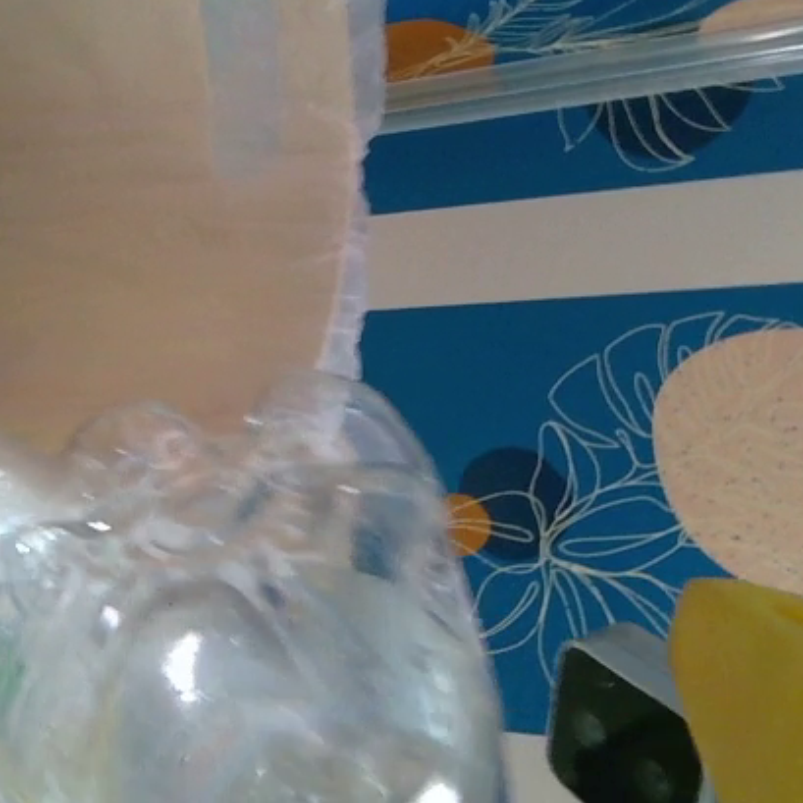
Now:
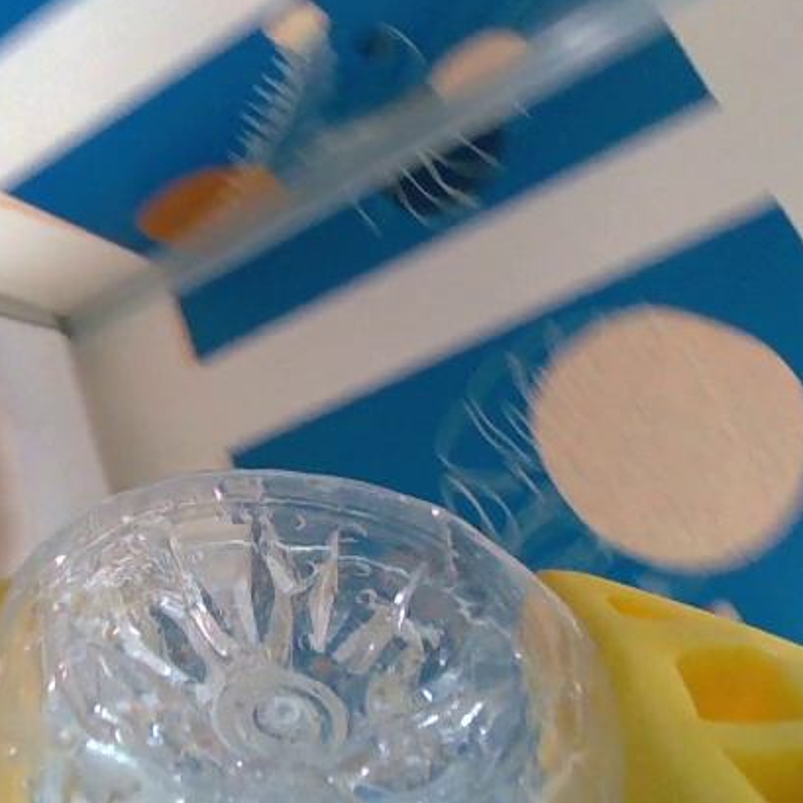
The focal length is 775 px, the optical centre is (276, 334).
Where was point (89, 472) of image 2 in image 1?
hidden
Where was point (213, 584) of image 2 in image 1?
moved
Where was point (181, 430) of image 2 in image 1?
hidden
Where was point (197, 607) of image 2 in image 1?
moved
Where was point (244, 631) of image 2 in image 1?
moved
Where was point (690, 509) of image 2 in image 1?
[787, 538]
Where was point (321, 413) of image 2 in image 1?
[442, 313]
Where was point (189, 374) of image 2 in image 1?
hidden
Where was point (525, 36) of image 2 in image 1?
out of view
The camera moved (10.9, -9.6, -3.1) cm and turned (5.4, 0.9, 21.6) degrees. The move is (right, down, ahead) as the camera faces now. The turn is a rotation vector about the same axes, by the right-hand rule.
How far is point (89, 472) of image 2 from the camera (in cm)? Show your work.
In image 1: hidden, so can't triangulate
Depth ≈ 86.4 cm
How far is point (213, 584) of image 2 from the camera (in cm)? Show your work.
In image 1: it moved, so can't triangulate
Depth ≈ 9.0 cm
